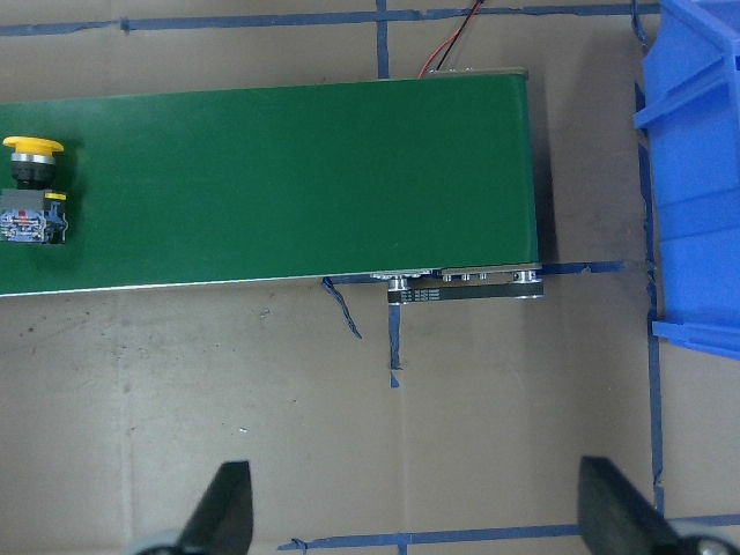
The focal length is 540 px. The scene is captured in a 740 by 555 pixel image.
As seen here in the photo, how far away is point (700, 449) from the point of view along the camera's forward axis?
0.494 m

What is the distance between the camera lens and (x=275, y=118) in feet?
1.377

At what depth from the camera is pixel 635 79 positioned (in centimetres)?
49.6

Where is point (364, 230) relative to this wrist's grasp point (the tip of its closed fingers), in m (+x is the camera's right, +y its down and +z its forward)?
(-0.018, -0.094, 0.259)

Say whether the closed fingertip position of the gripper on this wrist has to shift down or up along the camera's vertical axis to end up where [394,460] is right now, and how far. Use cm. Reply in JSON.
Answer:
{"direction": "down", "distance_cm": 10.9}

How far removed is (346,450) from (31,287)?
29.2cm

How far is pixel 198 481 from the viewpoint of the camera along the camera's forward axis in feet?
1.594

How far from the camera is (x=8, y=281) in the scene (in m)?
0.415

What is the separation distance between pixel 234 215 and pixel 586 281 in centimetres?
31.8

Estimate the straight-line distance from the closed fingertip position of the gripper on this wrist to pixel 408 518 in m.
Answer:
0.366

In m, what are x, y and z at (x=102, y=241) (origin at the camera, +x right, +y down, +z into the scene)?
(-0.209, -0.028, 0.416)

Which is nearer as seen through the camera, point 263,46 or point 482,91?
point 482,91

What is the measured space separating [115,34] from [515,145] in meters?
0.373

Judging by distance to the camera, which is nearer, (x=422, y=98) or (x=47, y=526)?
(x=422, y=98)

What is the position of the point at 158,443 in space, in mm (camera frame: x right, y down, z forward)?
(-193, 150, 486)

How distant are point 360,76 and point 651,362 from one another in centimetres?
37.4

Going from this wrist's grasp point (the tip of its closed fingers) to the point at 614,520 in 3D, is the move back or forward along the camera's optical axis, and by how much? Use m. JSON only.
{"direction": "back", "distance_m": 0.037}

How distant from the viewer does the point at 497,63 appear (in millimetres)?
494

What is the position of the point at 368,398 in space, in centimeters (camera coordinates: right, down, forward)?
(-0.4, 11.0, 48.9)

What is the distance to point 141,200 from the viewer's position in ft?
1.370

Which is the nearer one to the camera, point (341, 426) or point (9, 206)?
point (9, 206)

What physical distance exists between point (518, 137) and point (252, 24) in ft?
0.866

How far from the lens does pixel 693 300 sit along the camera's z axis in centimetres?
44.3

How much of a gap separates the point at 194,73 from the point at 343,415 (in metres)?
0.340

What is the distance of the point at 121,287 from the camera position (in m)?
0.413
